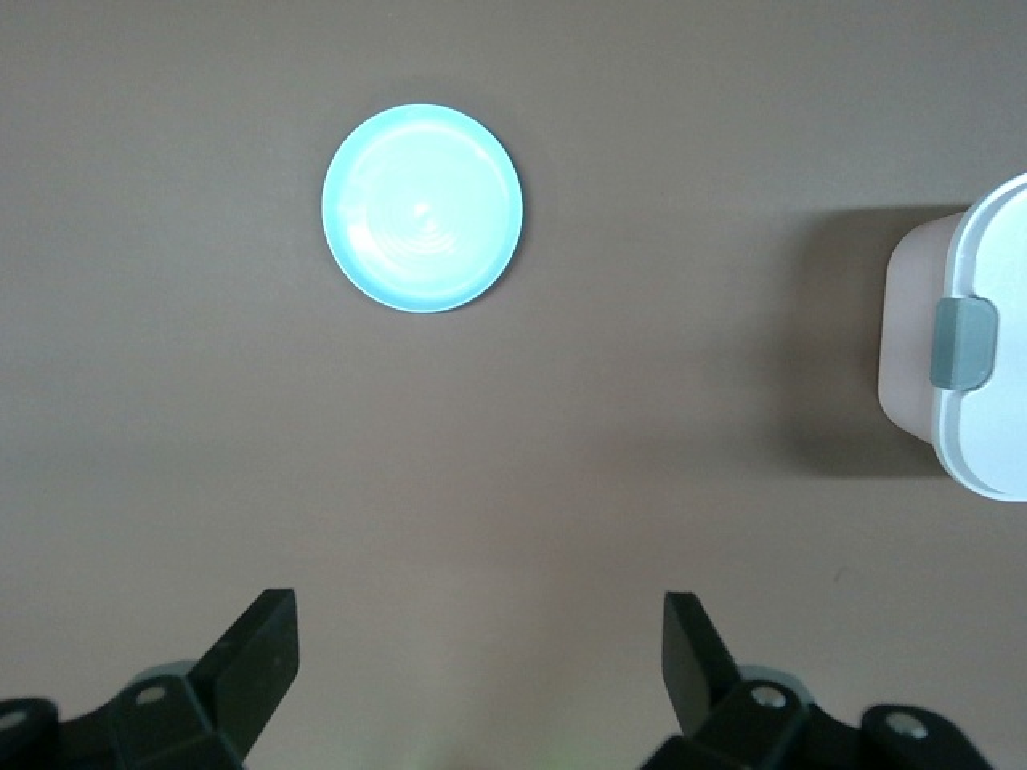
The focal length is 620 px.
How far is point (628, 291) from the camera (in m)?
0.590
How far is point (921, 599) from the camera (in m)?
0.629
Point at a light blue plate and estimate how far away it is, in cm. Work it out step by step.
Pixel: (422, 207)
Opposite edges: (422, 105), (422, 312)
Span in pixels = 312 - 105 = 207 px
Real span ~ 18.5 cm
Depth = focal length * real span / span in pixels = 620 * 18.5 / 207 = 55.4 cm
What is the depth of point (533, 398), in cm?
61.1
